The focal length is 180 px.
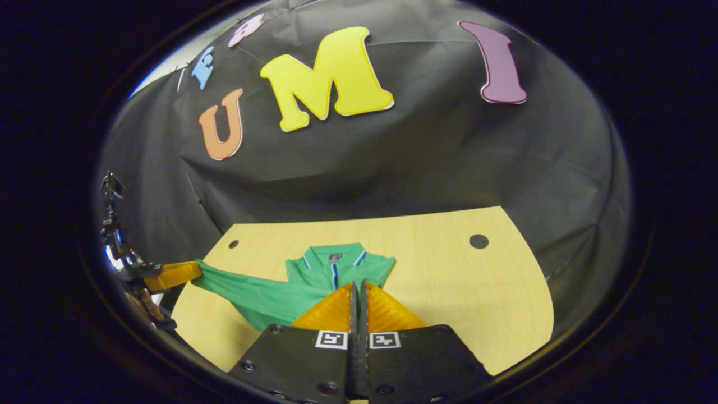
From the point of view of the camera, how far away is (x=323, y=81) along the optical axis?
315 millimetres

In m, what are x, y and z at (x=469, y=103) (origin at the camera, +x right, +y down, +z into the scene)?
(0.251, -0.289, 0.268)

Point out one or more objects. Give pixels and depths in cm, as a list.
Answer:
- collar (334,258): 45.0 cm

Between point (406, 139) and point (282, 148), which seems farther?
point (282, 148)

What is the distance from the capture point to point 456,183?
44.8 cm

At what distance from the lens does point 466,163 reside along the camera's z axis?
39.3 centimetres

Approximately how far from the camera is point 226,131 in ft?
1.555

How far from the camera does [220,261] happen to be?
1.761 ft

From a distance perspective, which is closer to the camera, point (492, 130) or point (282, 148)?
point (492, 130)

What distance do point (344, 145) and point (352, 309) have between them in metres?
0.443

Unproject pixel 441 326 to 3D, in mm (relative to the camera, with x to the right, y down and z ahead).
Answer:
(41, 59, 67)

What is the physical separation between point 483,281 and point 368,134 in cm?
45.3

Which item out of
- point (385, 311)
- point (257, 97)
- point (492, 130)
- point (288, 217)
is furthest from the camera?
point (288, 217)

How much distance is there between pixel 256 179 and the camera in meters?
0.606

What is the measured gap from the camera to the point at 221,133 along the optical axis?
0.484 meters

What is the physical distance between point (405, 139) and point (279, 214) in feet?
1.865

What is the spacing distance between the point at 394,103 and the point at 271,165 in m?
0.436

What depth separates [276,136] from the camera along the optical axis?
0.464 metres
